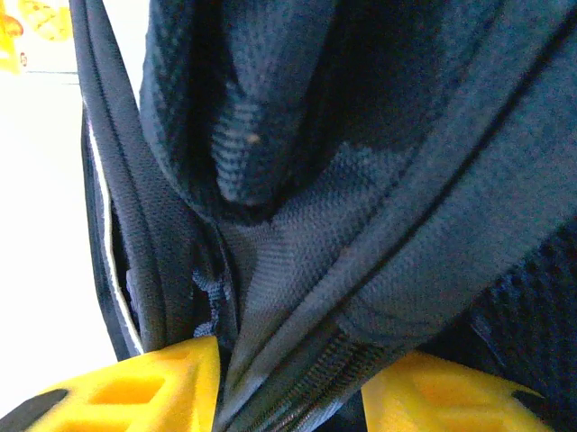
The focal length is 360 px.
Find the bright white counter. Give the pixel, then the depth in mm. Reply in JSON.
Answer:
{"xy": [36, 225], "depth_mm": 567}

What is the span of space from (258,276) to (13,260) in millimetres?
630

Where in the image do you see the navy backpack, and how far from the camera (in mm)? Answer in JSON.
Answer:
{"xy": [297, 225], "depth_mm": 65}

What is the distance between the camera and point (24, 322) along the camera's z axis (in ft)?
1.76

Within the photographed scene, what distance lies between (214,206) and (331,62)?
3.1 cm

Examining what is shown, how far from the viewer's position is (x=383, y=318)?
63 millimetres

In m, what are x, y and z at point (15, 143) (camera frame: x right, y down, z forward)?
(-0.442, -0.123, 0.570)

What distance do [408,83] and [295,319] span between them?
0.04 metres

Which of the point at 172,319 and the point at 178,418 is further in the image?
the point at 172,319

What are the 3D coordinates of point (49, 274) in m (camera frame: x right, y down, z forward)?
(-0.385, 0.089, 0.565)

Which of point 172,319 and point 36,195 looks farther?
point 36,195

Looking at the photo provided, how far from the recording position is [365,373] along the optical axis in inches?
2.74

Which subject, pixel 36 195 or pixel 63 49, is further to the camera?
pixel 36 195

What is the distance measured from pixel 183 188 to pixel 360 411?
0.246 ft

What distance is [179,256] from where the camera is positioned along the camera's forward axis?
0.265 feet

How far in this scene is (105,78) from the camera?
0.07 meters

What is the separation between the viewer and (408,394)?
0.207ft

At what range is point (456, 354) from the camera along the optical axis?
0.08 metres

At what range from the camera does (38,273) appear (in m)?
0.56
